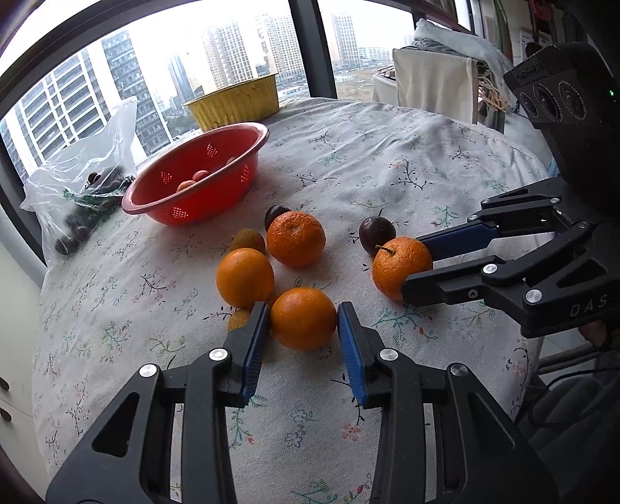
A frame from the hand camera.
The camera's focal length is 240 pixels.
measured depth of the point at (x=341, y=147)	11.9 inches
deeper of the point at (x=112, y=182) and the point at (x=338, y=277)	The point at (x=112, y=182)
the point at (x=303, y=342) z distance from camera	4.4 inches
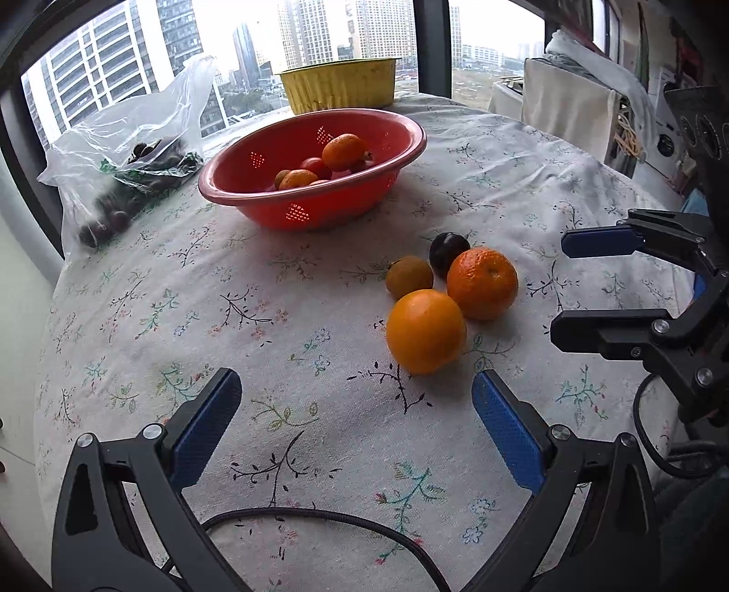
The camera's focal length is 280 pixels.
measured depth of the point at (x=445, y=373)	5.4 inches
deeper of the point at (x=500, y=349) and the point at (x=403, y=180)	The point at (x=403, y=180)
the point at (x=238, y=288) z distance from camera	7.4 inches
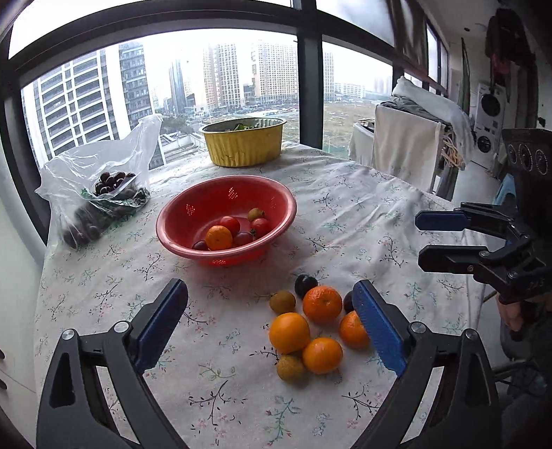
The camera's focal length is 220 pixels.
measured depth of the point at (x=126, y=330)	2.4 inches
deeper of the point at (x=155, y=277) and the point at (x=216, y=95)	The point at (x=216, y=95)
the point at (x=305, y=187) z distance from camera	17.4 inches
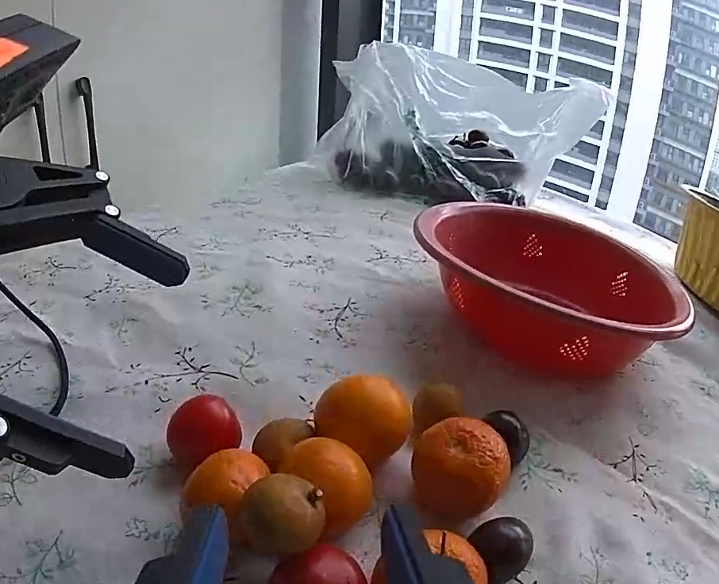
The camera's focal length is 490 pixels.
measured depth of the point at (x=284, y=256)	14.9 inches
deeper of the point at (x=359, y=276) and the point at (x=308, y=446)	The point at (x=359, y=276)
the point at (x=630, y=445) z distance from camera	9.0 inches
